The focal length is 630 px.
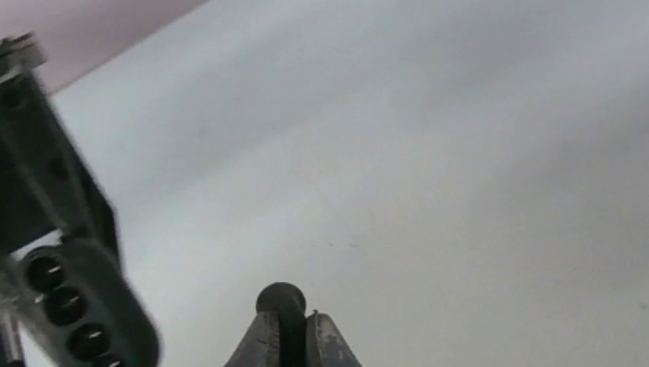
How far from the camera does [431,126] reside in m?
0.558

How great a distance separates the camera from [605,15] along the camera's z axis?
0.571 meters

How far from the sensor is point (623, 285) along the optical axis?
44.2 centimetres

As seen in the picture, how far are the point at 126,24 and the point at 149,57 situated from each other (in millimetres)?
108

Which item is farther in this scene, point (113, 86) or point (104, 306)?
point (113, 86)

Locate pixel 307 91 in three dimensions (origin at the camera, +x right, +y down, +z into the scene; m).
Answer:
(-0.017, -0.087, 0.618)

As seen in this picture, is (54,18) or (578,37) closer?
(578,37)

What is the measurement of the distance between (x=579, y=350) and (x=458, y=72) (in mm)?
268

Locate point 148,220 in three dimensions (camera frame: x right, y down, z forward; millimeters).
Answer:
(-167, 35, 588)

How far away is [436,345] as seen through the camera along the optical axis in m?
0.453

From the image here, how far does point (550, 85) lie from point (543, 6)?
0.091 m

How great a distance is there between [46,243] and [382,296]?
291 millimetres

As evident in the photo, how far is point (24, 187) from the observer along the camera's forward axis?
0.242m

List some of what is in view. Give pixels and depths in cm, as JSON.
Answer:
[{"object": "table", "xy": [550, 192], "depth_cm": 49.4}]

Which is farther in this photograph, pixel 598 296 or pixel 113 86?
pixel 113 86

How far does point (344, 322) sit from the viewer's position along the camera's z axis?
482 mm

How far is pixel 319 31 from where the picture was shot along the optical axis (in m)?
0.657

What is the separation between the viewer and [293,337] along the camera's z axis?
5.00 inches
